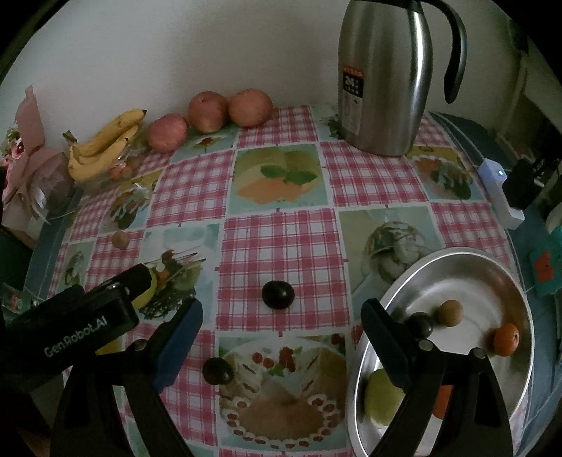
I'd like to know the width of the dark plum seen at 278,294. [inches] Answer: The dark plum seen at 278,294: about 1.1 inches.
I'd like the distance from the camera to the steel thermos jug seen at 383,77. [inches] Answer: Roughly 6.7 inches from the viewpoint.
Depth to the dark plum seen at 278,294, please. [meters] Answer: 0.171 meters from the camera.
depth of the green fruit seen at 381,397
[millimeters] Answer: Estimated at 113 millimeters.
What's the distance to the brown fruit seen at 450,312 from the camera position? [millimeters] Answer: The depth is 139 millimeters.
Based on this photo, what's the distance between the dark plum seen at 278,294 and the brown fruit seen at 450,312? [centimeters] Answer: Close to 15.8 centimeters.
